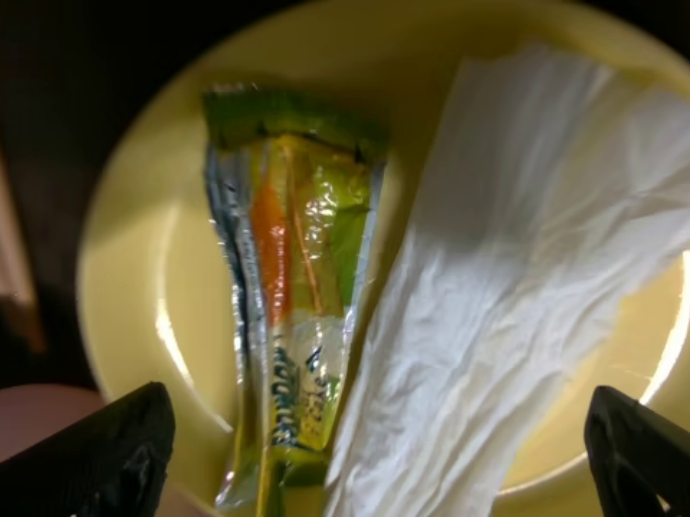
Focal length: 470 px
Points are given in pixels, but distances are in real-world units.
The distance of point (519, 392) from point (413, 478) is about 44 mm.
Between point (135, 361) and point (203, 488), the distance is 49 mm.
The camera sees point (203, 488) at a depth of 159 mm.
From point (476, 443) to point (121, 491) it is 105 mm.
In terms of distance to the camera, between point (519, 392) and point (258, 141) the larger belongs to point (519, 392).
The z-distance from the camera to point (413, 478) is 148 mm.
